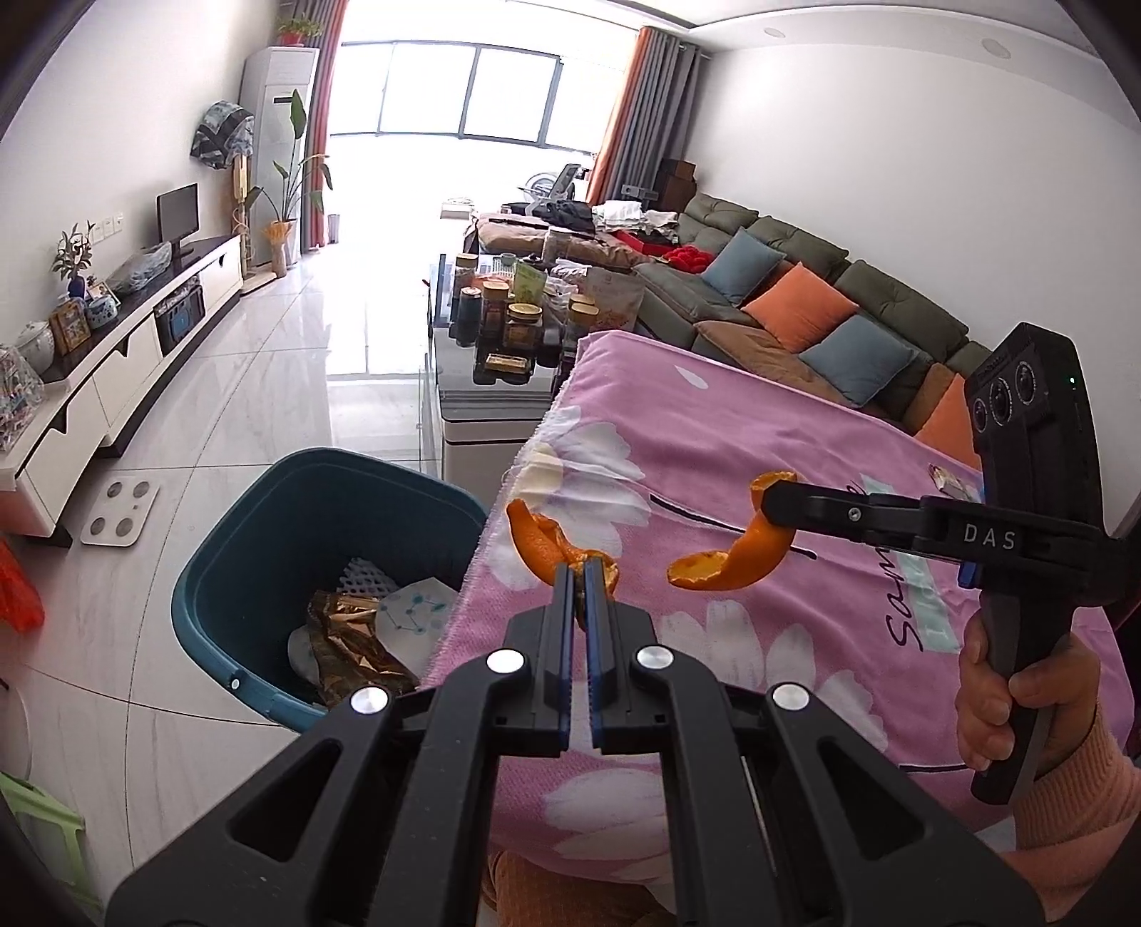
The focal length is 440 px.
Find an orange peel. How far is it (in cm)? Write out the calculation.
Position in the image: (546, 546)
Edge pixels: (540, 580), (567, 538)
Span in pixels = √((567 − 540)² + (580 − 538)²) = 50 px
True span ≈ 1.8 cm
Depth = focal length × true span / span in pixels = 440 × 1.8 / 50 = 15.8 cm
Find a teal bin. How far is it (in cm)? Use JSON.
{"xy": [286, 499], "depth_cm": 26.7}
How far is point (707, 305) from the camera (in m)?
1.790
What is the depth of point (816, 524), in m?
0.151
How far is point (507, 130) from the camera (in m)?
3.684
